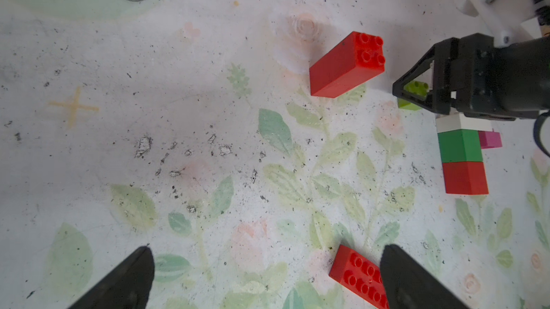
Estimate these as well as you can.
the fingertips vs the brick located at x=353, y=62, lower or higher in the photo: lower
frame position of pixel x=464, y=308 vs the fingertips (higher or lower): lower
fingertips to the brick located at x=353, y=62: 16.6 cm
